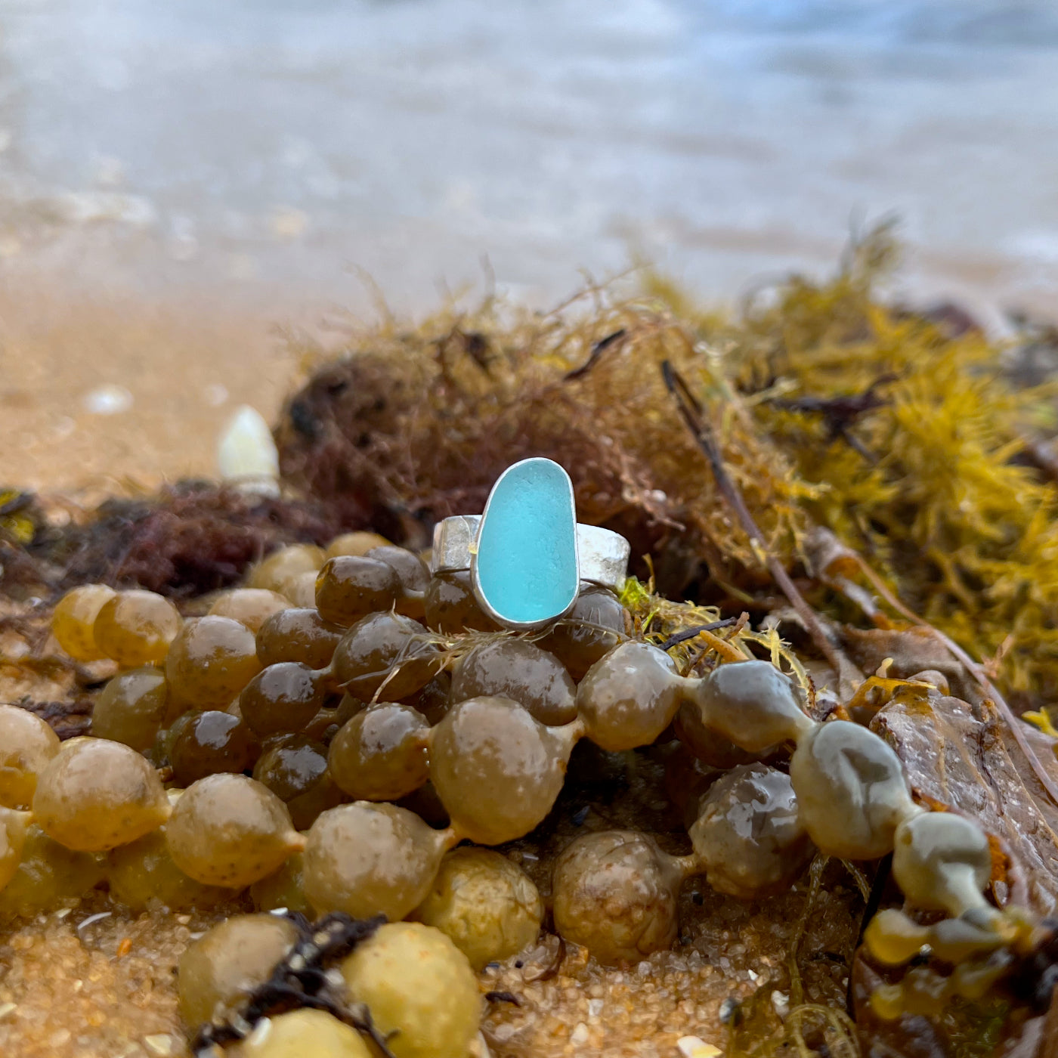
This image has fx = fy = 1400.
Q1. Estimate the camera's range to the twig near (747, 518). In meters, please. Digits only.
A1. 0.180

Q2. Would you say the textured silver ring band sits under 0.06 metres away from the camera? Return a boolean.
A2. false

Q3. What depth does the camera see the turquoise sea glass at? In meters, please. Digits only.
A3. 0.143

